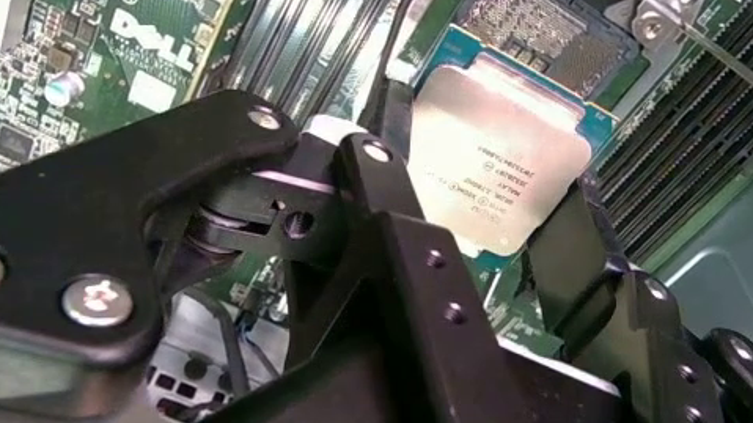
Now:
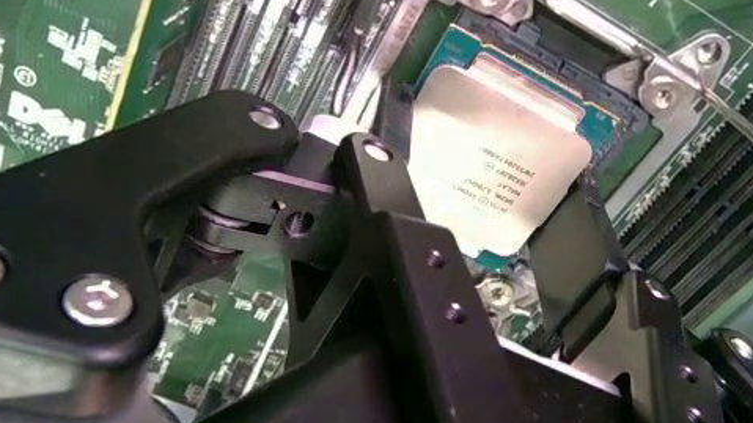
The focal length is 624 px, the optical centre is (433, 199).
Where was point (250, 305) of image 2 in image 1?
hidden
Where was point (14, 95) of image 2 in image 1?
[118, 11]
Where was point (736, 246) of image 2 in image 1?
[707, 163]
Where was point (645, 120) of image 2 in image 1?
[636, 49]
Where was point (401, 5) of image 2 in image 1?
out of view
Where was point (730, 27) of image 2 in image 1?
out of view
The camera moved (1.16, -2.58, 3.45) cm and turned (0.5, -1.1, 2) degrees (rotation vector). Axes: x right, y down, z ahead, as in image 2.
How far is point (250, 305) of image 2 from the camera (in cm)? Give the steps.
In image 1: hidden, so can't triangulate
Depth ≈ 19.2 cm
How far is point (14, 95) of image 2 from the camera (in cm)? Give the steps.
In image 1: (118, 11)
Lens distortion: small
With the camera's turn undone = (118, 11) rotated by (-0.5, 1.1, -2) degrees = (127, 29)
Parallax in x = 127 - 14 = 113 px
Pixels from centre = 127 - 433 = -306 px
Depth = (focal length × move right - pixels from centre × move ahead) / parallax = (624 × 1.16 - (-306) × 3.45) / 113 = (723.84 - (-1055.7)) / 113 = 1779.54 / 113 = 15.7 cm
